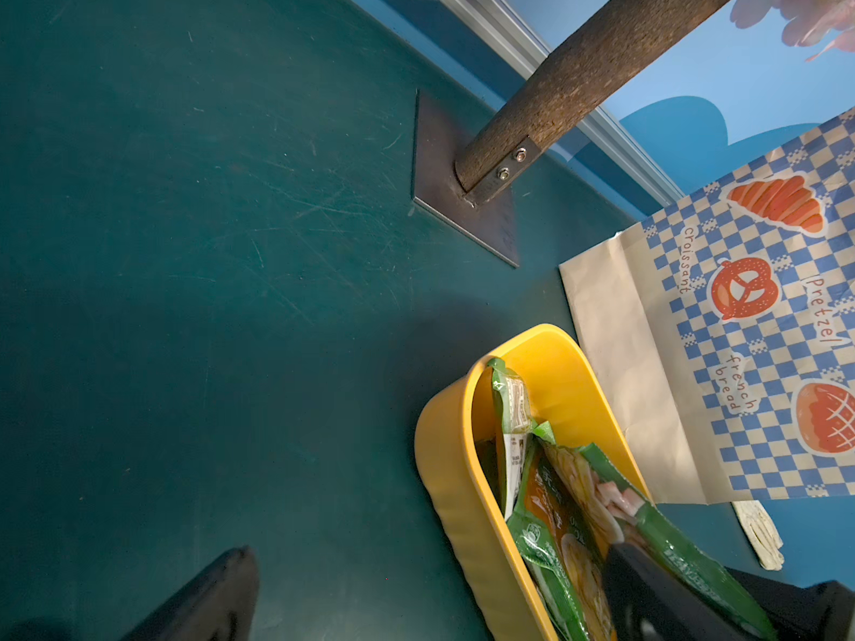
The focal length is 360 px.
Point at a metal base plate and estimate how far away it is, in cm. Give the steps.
Pixel: (484, 223)
Endpoints: (415, 133), (514, 266)
Span in pixels = sqrt((514 - 415)**2 + (266 - 133)**2) = 166 px
Actual span ~ 14.8 cm
Depth = focal length * actual span / span in pixels = 360 * 14.8 / 166 = 32.1 cm
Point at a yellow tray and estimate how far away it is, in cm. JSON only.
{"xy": [542, 353], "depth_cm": 26.9}
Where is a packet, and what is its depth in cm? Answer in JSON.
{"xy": [620, 512], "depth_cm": 20.3}
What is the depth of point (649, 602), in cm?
7.4
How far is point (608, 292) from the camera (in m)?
0.40
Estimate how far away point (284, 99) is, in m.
0.25
